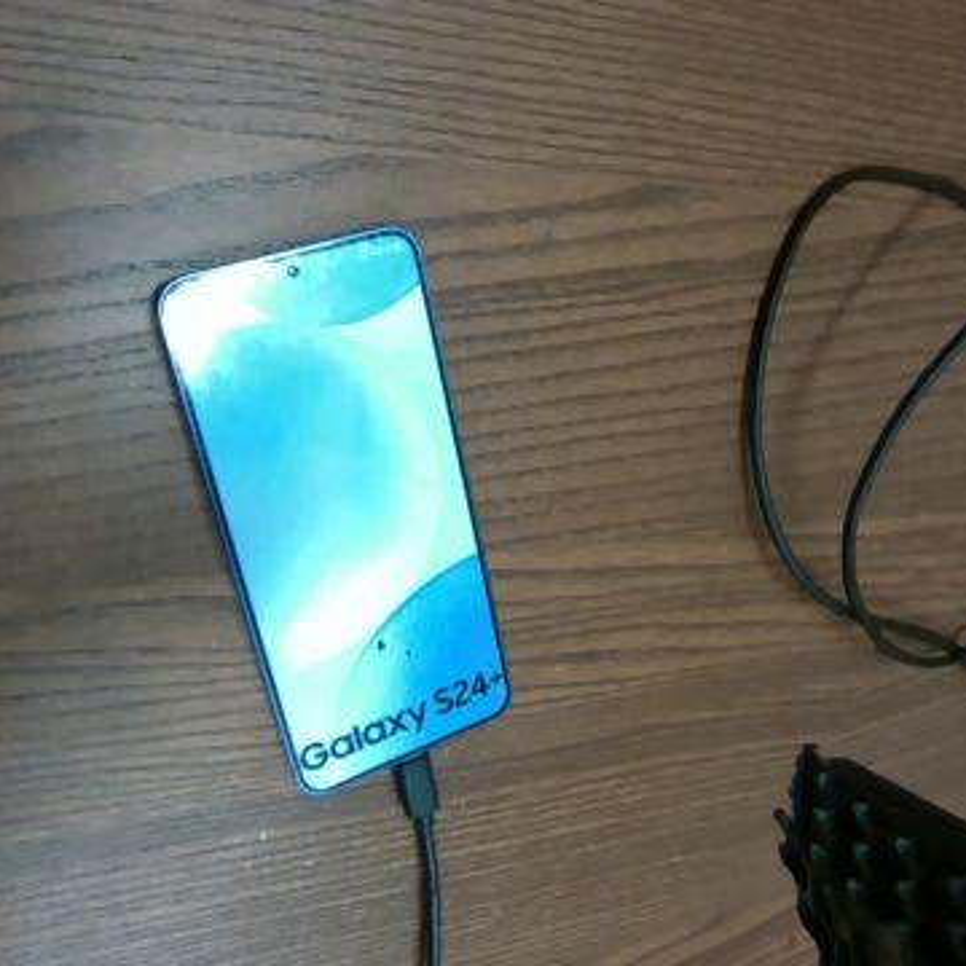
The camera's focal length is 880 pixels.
Q: What's the span of the phone along its longest direction? A rough figure will do. Tell me briefly.
A: Around 16 cm, longest side.
Q: will need to grip the phone, how wide is it
A rough figure will do. Tell me briefly.
A: 7 cm, roughly.
Q: What's the distance from my viewpoint to the phone? A rough figure will do. Tell me briefly.
A: Roughly 24 cm.
